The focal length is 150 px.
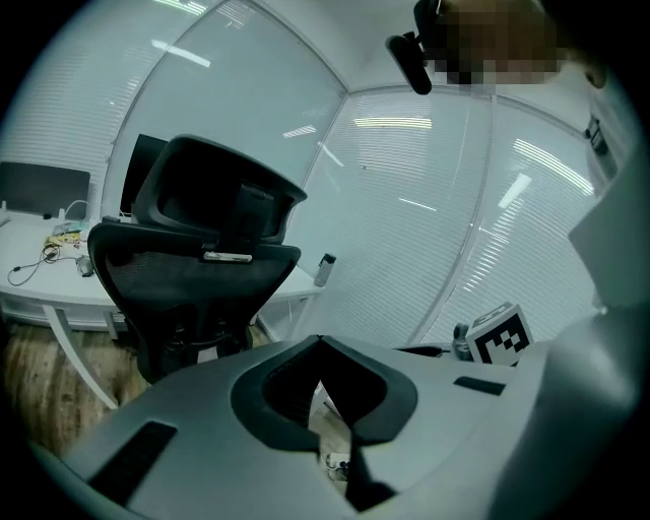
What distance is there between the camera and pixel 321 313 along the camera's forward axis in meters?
1.010

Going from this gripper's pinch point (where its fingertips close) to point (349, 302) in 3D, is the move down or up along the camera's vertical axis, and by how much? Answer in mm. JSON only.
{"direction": "down", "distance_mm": 197}

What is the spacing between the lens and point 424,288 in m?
0.661

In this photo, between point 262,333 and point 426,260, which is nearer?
point 426,260

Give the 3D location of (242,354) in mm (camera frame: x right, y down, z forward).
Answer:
(-44, 52, 71)

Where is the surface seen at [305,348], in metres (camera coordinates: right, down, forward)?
(-0.010, 0.055, 0.088)

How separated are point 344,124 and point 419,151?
694mm

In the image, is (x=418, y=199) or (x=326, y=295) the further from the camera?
(x=326, y=295)

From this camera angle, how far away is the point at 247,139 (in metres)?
0.740

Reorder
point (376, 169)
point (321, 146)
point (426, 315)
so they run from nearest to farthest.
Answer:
point (426, 315) < point (376, 169) < point (321, 146)

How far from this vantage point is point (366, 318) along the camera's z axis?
826mm

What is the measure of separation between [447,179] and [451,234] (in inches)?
11.64

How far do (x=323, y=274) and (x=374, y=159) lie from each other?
0.801m

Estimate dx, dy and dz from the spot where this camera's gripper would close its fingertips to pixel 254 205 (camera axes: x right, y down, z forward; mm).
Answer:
(-113, -139, 109)

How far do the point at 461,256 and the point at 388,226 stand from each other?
397 mm

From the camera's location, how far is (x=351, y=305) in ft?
2.901

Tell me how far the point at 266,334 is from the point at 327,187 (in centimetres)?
138.9

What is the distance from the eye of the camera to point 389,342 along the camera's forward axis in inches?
28.87

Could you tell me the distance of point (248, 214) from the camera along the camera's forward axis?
0.219 meters

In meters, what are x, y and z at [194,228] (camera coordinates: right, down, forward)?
(-0.227, -0.058, 0.224)

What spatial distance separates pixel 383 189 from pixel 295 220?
724 millimetres

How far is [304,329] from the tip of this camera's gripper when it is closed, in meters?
1.096

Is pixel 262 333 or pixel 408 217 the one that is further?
pixel 262 333

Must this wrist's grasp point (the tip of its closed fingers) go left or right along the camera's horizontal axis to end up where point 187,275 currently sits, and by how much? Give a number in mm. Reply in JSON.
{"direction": "left", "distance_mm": 292}

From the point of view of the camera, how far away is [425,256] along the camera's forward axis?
0.669 meters

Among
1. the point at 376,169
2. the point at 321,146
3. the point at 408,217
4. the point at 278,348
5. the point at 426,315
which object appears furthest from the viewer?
the point at 321,146

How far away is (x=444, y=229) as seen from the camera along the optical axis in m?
0.619
